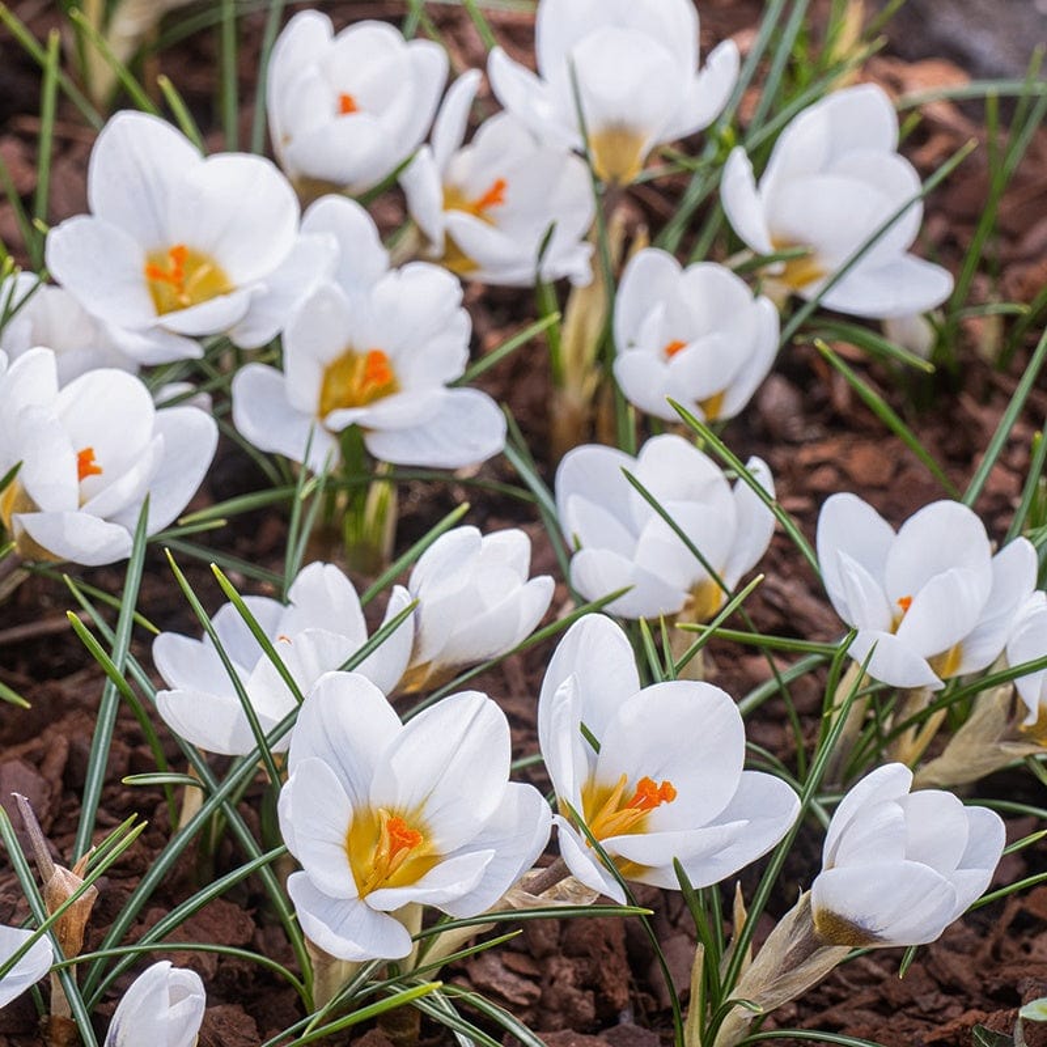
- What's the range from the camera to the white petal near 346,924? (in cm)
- 34.7 cm.
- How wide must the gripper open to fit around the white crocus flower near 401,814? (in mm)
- 47 mm.
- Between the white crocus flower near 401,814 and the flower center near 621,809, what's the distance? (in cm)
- 3.7 cm.
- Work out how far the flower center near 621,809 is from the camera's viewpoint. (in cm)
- 37.2 cm.
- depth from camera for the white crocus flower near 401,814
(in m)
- 0.361 m.
